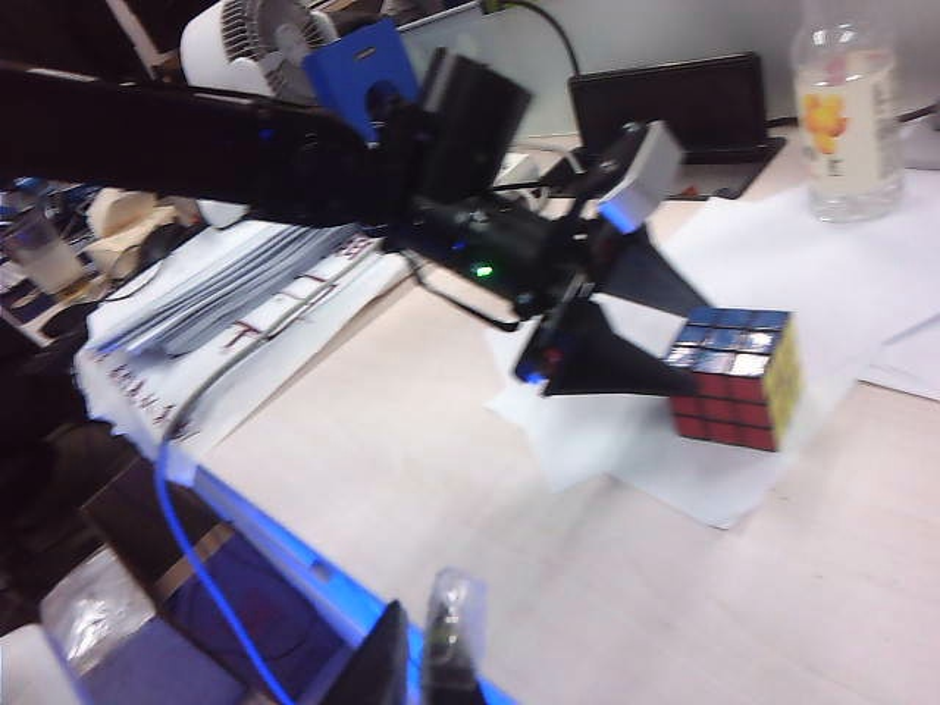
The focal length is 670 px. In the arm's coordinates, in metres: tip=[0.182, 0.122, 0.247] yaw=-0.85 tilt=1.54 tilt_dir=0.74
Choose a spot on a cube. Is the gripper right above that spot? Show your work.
Cube: at (691, 351)
Going straight down, the gripper lands: below the picture
Offset right in the picture ~ 0.072 m
Offset up in the picture ~ 0.262 m
Picture right, in the arm's axes = (cos(yaw), sin(yaw)) = (cos(-0.85), sin(-0.85)) = (0.660, -0.751)
Picture up, in the arm's axes = (-sin(yaw), cos(yaw)) = (0.751, 0.660)
Move = offset right * picture right + offset up * picture up = 0.072 * (0.660, -0.751) + 0.262 * (0.751, 0.660) = (0.244, 0.119) m
Target = tip + move = (0.182, 0.122) + (0.244, 0.119) = (0.426, 0.241) m
Length of the move = sqrt(0.244**2 + 0.119**2) = 0.271 m
Lined up (within 0.02 m)? 0.271 >= 0.02, so no
